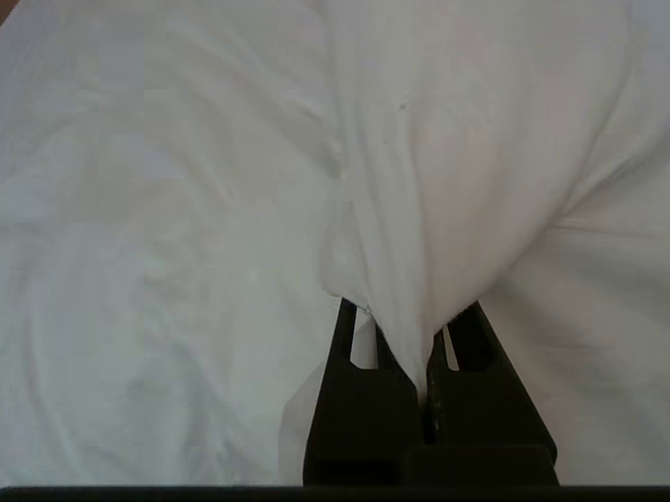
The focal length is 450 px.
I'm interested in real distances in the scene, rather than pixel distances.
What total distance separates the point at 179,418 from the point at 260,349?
12.9 cm

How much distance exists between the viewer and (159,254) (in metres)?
0.550

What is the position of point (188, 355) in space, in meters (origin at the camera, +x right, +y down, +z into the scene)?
(-0.146, 0.106, 0.464)

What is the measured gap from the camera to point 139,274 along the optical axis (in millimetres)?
543

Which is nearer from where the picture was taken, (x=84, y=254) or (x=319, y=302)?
(x=319, y=302)

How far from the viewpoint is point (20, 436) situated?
0.537 metres

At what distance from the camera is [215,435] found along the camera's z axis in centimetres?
47.1

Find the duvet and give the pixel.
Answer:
[451, 173]

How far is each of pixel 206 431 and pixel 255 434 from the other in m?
0.077

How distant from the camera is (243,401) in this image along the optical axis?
42.6 centimetres

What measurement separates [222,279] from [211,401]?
4.81 inches

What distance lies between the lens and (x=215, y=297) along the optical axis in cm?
47.6

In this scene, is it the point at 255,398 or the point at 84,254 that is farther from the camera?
the point at 84,254

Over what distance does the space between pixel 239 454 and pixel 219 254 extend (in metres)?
0.208

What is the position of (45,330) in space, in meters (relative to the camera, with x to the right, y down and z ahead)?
(-0.353, 0.098, 0.576)

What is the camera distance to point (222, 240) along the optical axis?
519mm

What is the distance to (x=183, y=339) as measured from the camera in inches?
18.40

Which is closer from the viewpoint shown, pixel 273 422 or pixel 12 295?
pixel 273 422
